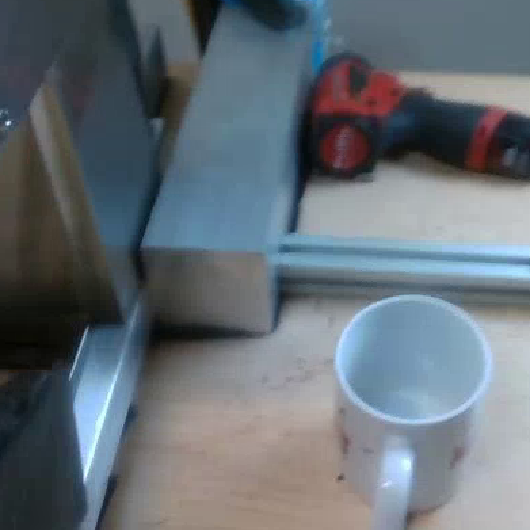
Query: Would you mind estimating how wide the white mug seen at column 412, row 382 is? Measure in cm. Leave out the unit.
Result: 7.0
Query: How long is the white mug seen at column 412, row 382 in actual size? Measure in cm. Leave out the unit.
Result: 12.3
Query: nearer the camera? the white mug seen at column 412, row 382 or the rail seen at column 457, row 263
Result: white mug
